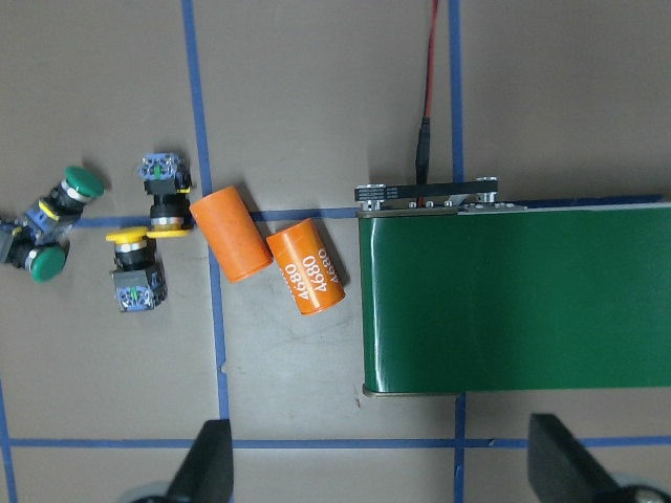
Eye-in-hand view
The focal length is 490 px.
The range from the camera to the surface at (36, 380) is 51 centimetres.
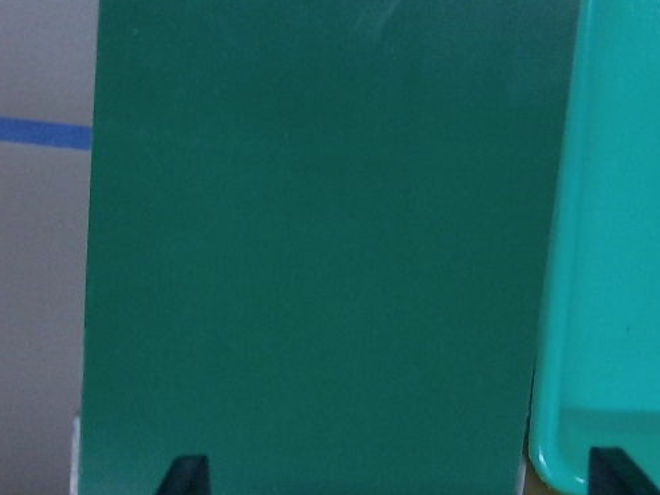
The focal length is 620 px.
The range from the camera to the surface at (601, 212) is 27 centimetres.
